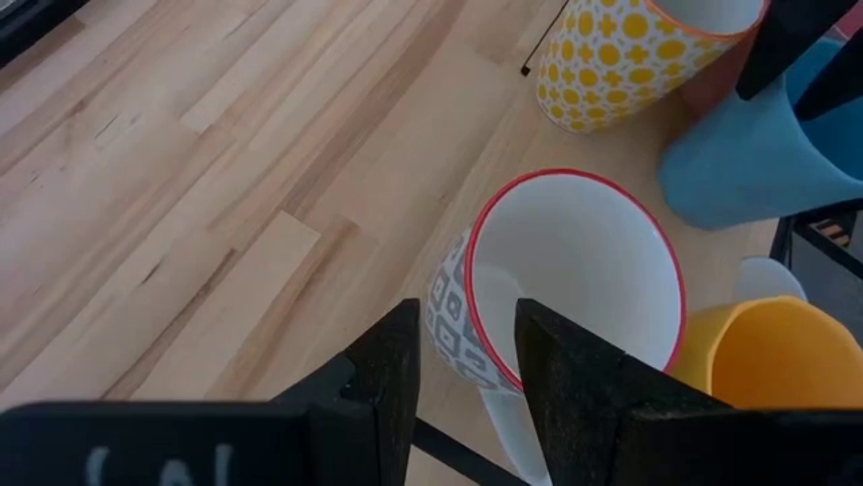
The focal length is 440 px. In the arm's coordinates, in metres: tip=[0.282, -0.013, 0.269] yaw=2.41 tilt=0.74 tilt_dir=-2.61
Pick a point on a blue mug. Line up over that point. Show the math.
Blue mug: at (759, 164)
Going straight down, the gripper lands at: (359, 380)
Gap right in the image ≈ 0.183 m
Gap up in the image ≈ 0.102 m
Image right, in the arm's axes = (cos(yaw), sin(yaw)) = (cos(2.41), sin(2.41)) = (-0.744, 0.668)
Image up, in the arm's axes = (-sin(yaw), cos(yaw)) = (-0.668, -0.744)
Move = gap right × image right + gap up × image up = 0.183 × (-0.744, 0.668) + 0.102 × (-0.668, -0.744) = (-0.204, 0.046) m
New position = tip + move = (0.282, -0.013) + (-0.204, 0.046) = (0.078, 0.033) m
Distance to move = √((-0.204)² + 0.046²) = 0.209 m
Lined up already (within 0.02 m)? 0.209 ≥ 0.02, so no
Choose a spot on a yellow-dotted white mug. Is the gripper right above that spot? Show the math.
Yellow-dotted white mug: at (630, 46)
Going straight down, the gripper lands at: (359, 380)
Gap right in the image ≈ 0.102 m
Gap up in the image ≈ 0.152 m
Image right, in the arm's axes = (cos(yaw), sin(yaw)) = (cos(2.41), sin(2.41)) = (-0.744, 0.668)
Image up, in the arm's axes = (-sin(yaw), cos(yaw)) = (-0.668, -0.744)
Move = gap right × image right + gap up × image up = 0.102 × (-0.744, 0.668) + 0.152 × (-0.668, -0.744) = (-0.177, -0.045) m
New position = tip + move = (0.282, -0.013) + (-0.177, -0.045) = (0.105, -0.058) m
Distance to move = √((-0.177)² + (-0.045)²) = 0.183 m
Lined up (within 0.02 m)? 0.183 ≥ 0.02, so no
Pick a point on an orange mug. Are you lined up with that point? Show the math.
Orange mug: at (771, 355)
Going straight down, the gripper lands at: (359, 380)
Gap right in the image ≈ 0.175 m
Gap up in the image ≈ 0.003 m
Image right, in the arm's axes = (cos(yaw), sin(yaw)) = (cos(2.41), sin(2.41)) = (-0.744, 0.668)
Image up, in the arm's axes = (-sin(yaw), cos(yaw)) = (-0.668, -0.744)
Move = gap right × image right + gap up × image up = 0.175 × (-0.744, 0.668) + 0.003 × (-0.668, -0.744) = (-0.132, 0.115) m
New position = tip + move = (0.282, -0.013) + (-0.132, 0.115) = (0.150, 0.102) m
Distance to move = √((-0.132)² + 0.115²) = 0.175 m
Lined up (within 0.02 m)? 0.175 ≥ 0.02, so no
